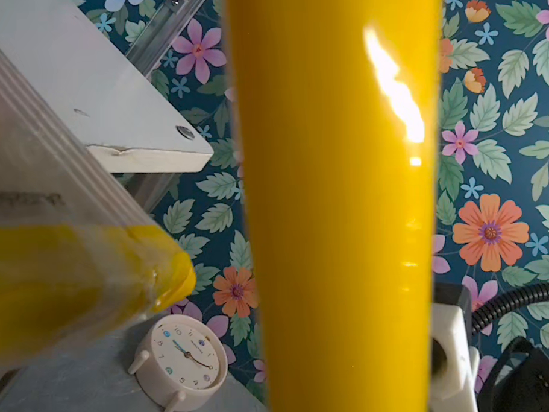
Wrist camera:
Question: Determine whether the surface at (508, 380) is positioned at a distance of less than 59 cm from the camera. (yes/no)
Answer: Yes.

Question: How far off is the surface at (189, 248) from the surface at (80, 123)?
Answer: In the real scene, the surface at (80, 123) and the surface at (189, 248) are separated by 59.3 cm, point to point.

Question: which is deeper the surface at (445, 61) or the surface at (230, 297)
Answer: Of the surface at (445, 61) and the surface at (230, 297), the more remote from the camera is the surface at (230, 297).

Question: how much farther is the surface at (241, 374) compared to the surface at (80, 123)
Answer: Compared with the surface at (80, 123), the surface at (241, 374) is farther from the lens by 58.4 cm.

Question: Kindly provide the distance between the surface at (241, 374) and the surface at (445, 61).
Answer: As the crow flies, the surface at (241, 374) to the surface at (445, 61) is 62.6 cm.

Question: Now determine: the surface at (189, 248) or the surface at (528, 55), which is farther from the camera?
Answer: Of the surface at (189, 248) and the surface at (528, 55), the one with the larger depth is the surface at (189, 248).

